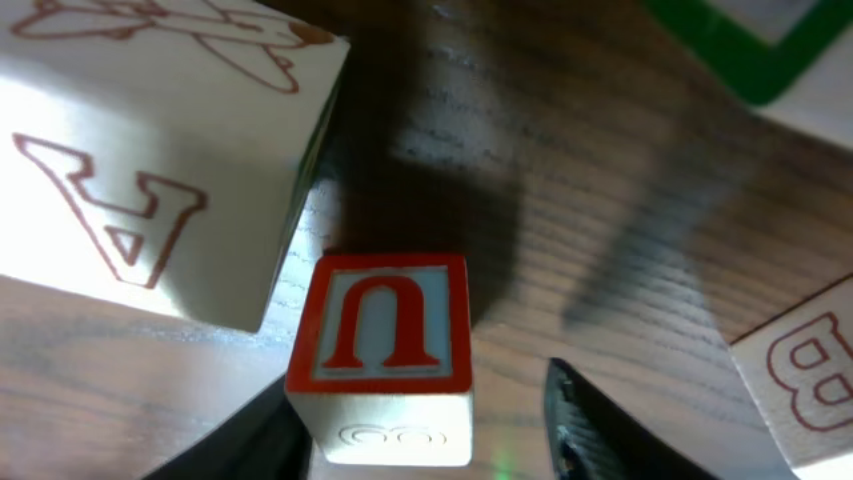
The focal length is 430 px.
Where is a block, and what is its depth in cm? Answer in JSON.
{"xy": [377, 386], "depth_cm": 6.7}
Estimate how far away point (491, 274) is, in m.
0.09
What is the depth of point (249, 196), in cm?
3.9
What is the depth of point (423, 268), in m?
0.08
